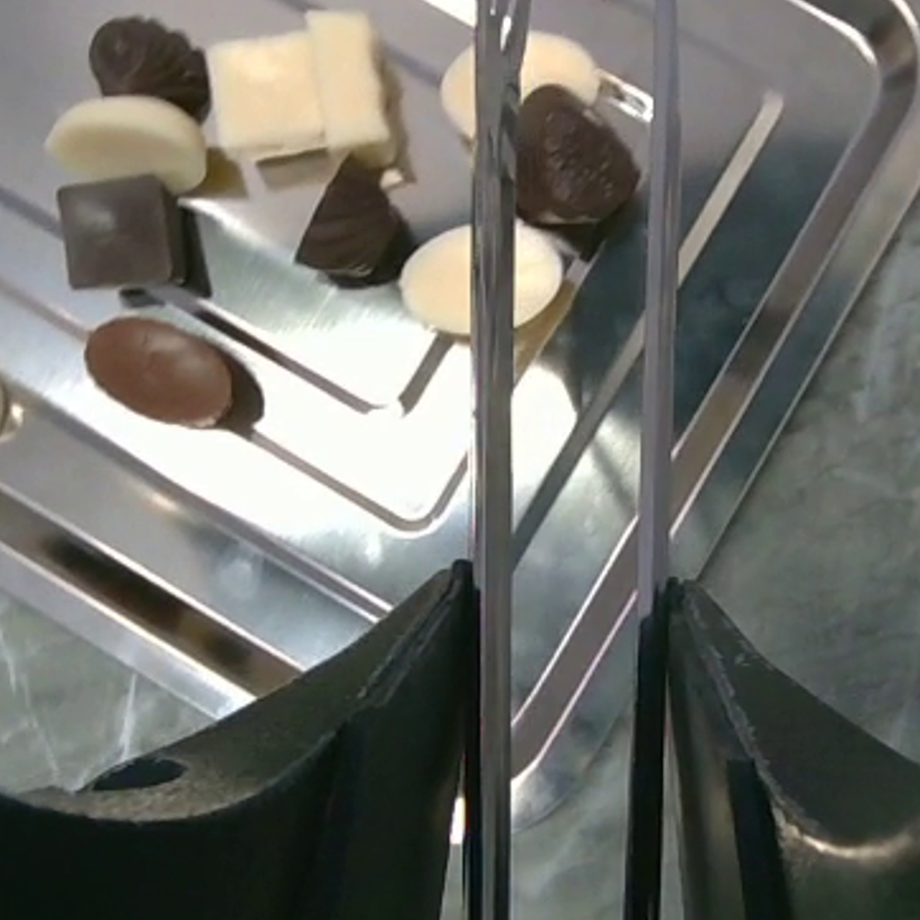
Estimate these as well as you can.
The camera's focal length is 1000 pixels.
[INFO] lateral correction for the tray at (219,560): left: 98 mm
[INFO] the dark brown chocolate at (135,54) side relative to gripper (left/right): left
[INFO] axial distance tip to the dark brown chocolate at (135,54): 160 mm
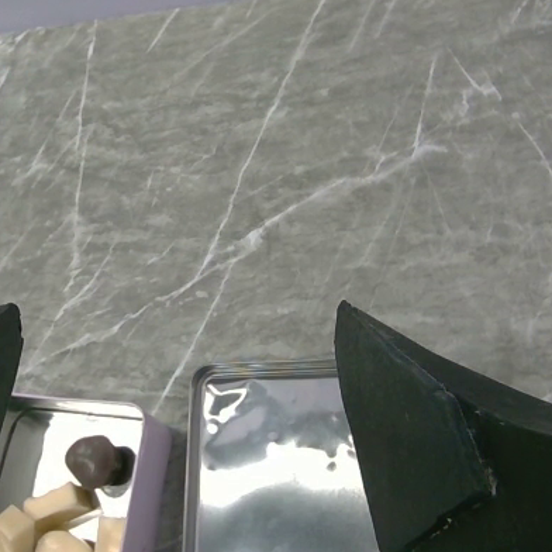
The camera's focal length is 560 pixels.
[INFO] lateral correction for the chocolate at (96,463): left: 53 mm
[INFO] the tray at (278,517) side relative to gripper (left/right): right
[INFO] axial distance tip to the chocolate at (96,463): 29 mm
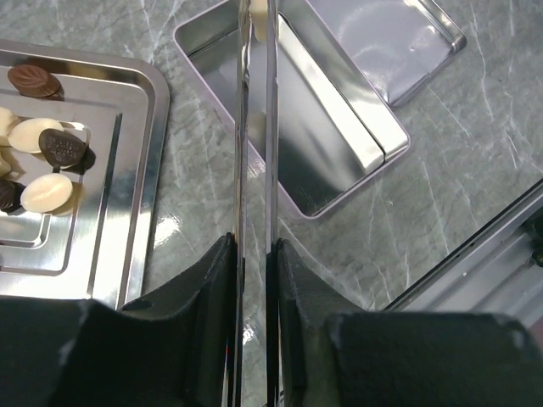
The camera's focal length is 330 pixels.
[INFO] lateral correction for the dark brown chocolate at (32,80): left: 197 mm
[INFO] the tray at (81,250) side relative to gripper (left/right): left
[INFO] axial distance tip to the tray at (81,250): 64 mm
